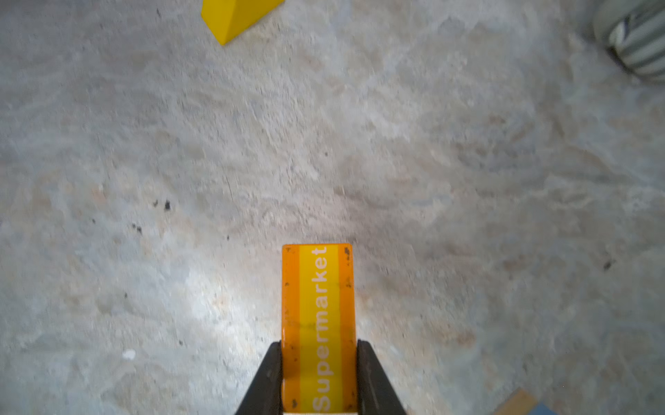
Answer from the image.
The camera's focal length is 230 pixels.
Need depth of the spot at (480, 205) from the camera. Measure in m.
Looks like 0.170 metres.

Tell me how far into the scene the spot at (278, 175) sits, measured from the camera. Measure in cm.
About 17.2 centimetres from the camera.

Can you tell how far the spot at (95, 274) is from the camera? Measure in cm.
The spot at (95, 274) sits about 17.1 centimetres away.

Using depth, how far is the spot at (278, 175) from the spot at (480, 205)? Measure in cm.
About 14.9 centimetres.

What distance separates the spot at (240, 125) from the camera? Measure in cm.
That's 17.3 centimetres.

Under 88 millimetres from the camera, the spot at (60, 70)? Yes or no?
no

